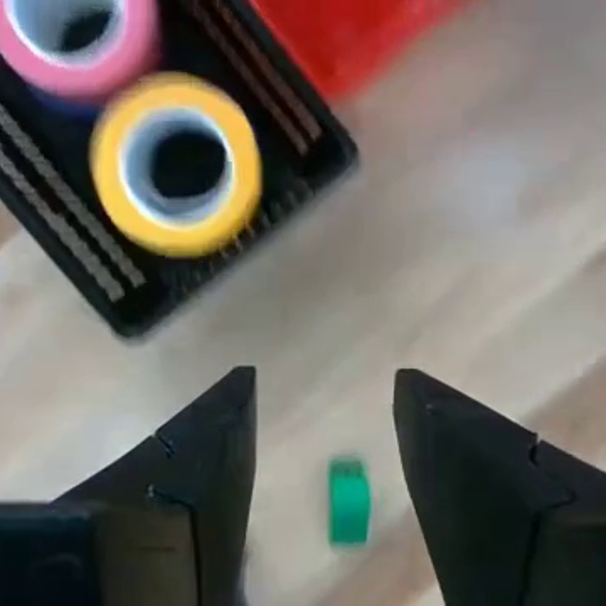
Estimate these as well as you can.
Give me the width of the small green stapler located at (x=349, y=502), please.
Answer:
roughly 1.9 cm
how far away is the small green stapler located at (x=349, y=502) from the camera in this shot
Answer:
25.1 cm.
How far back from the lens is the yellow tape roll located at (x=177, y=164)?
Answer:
About 23.0 cm.
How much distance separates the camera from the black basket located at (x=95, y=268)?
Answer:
The depth is 21.3 cm.
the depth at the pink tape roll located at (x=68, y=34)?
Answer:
The depth is 23.2 cm.
